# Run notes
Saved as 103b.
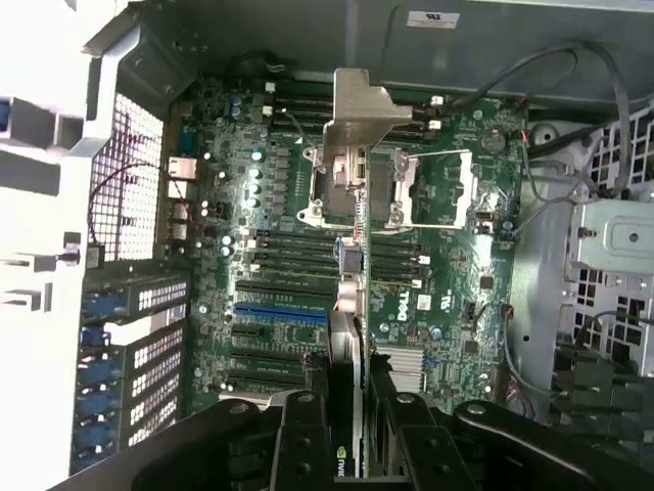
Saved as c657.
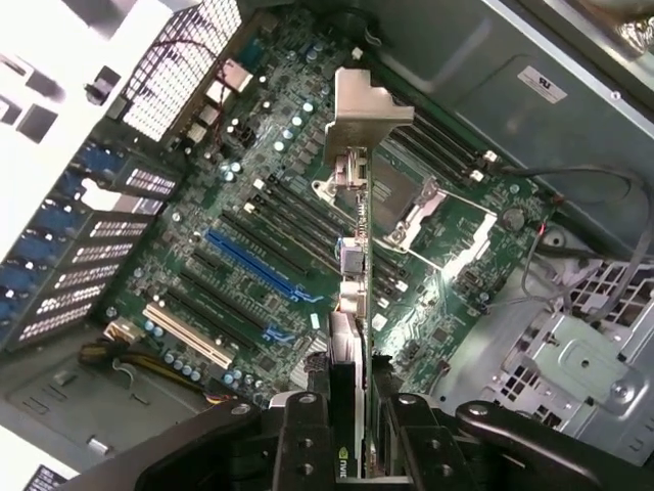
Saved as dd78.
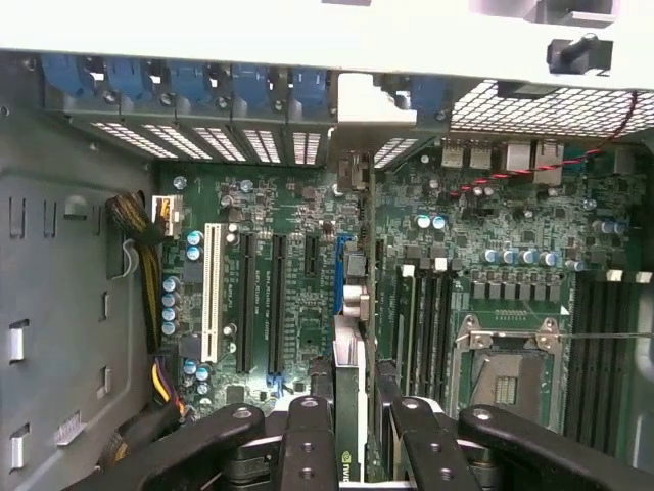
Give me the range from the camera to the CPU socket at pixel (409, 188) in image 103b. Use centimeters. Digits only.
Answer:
34.6
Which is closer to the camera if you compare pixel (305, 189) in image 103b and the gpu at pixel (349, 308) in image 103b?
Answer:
gpu at pixel (349, 308) in image 103b
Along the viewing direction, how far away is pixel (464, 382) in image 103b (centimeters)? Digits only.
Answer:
35.7
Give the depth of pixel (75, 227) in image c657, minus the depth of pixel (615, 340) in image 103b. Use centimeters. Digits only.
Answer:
-6.7
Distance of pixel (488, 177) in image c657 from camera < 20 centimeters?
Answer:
no
